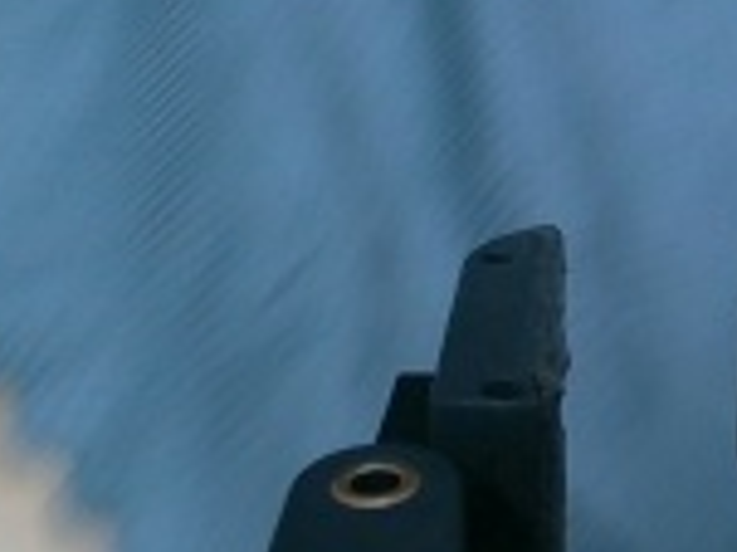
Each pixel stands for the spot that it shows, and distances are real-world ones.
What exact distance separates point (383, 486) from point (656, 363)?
0.259ft

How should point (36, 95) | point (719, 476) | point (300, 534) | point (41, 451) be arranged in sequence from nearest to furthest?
point (300, 534)
point (719, 476)
point (41, 451)
point (36, 95)

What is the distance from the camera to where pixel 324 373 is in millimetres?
153

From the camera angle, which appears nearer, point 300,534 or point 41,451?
point 300,534

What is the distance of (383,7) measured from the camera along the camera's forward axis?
0.191 metres

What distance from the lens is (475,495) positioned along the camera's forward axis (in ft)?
0.248

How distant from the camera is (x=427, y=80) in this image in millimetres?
179

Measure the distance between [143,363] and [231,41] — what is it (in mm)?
64

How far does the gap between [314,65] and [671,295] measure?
75 millimetres

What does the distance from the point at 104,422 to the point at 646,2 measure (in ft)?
0.363

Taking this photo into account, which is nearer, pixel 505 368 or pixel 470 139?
pixel 505 368

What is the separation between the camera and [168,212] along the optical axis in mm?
176

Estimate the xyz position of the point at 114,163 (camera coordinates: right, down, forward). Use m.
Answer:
(-0.040, -0.018, 0.184)

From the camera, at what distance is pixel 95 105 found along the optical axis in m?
0.193

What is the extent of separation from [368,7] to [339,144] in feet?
0.101

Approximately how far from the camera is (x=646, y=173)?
0.160m

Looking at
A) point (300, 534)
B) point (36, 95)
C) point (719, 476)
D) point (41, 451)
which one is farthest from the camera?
point (36, 95)

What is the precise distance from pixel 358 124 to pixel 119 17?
5.6 cm

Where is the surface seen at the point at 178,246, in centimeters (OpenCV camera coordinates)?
(-2.8, -0.4, 17.1)

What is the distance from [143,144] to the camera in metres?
0.185

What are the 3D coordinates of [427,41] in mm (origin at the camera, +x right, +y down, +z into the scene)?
(11, -40, 184)

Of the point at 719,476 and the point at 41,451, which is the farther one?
the point at 41,451

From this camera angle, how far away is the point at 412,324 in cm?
15.4
